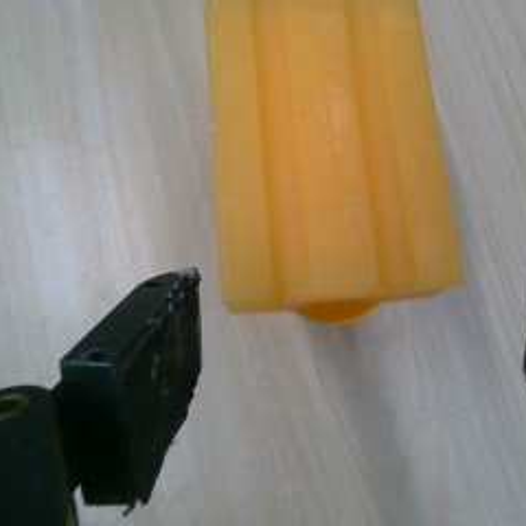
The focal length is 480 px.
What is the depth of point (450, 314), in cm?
22.7
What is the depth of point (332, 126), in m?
0.144
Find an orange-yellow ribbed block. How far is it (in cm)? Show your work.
Position in the image: (338, 244)
Edge pixels: (216, 164), (441, 152)
Span in the image = sqrt((441 - 216)^2 + (164 - 152)^2) = 225 px
Actual span ≈ 6.8 cm
Depth = focal length * actual span / span in the image = 480 * 6.8 / 225 = 14.5 cm
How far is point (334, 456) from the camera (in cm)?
21.0
